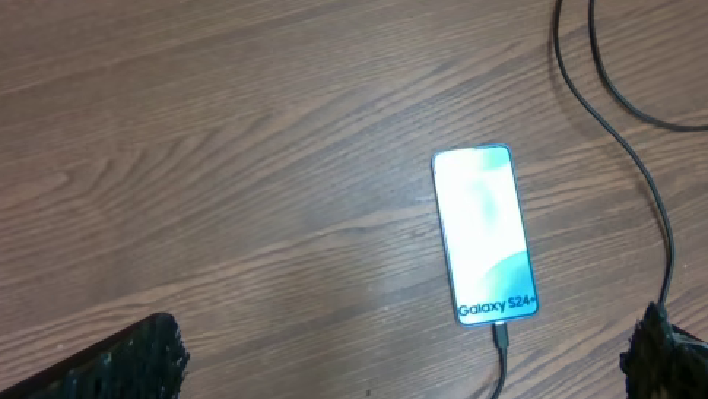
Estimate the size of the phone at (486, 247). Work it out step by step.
True span ≈ 15.7 cm
Endpoints: (471, 148), (498, 320)
Span in the image = sqrt((498 - 471)^2 + (320 - 148)^2) = 174 px
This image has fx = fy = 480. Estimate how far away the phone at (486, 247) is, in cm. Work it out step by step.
Depth = focal length * true span / span in the image = 480 * 15.7 / 174 = 43.3 cm
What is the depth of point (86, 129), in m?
0.43
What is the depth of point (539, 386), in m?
0.42
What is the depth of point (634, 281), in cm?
44.6
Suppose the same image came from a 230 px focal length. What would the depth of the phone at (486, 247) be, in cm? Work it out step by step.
Depth = focal length * true span / span in the image = 230 * 15.7 / 174 = 20.8 cm
